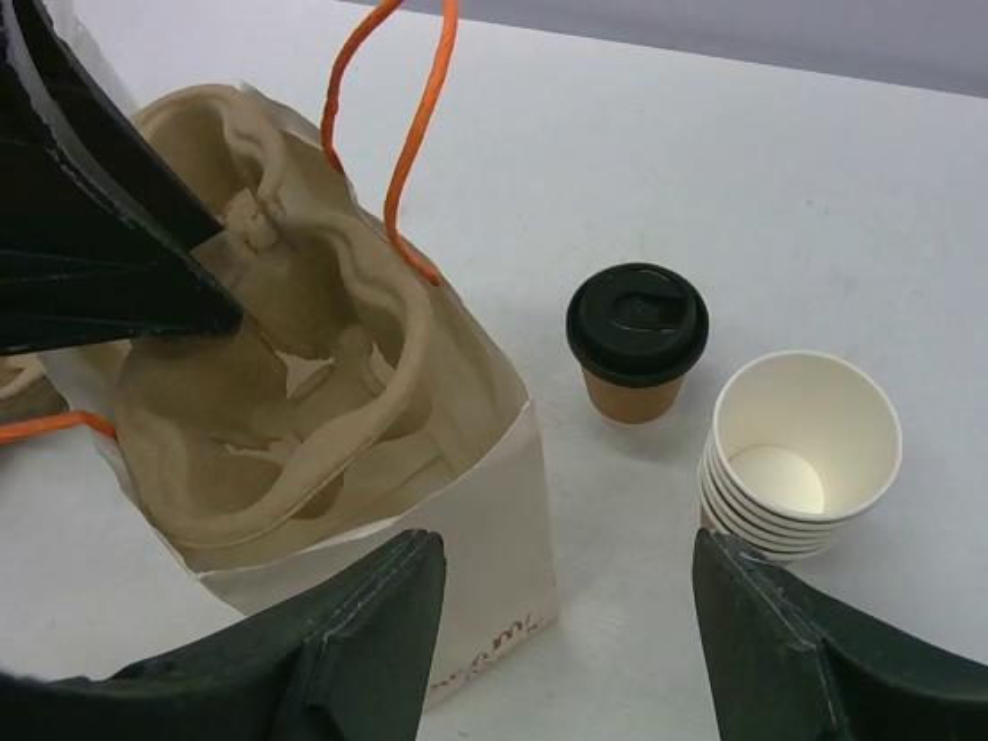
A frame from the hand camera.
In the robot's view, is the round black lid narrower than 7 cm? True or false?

false

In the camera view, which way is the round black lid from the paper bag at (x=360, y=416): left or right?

right

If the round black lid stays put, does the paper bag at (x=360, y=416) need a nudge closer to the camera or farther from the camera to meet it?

farther

